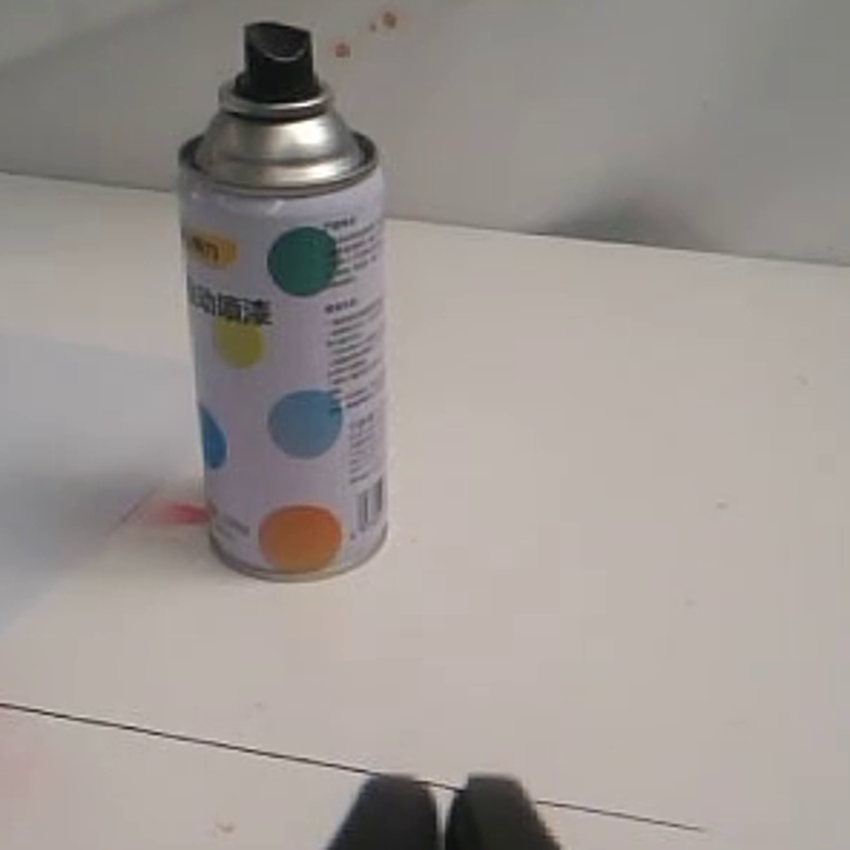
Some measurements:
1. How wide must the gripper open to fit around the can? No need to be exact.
Roughly 2 inches.
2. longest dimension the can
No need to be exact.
Best guess, 7 inches.
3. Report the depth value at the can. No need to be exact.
Roughly 16 inches from the viewpoint.
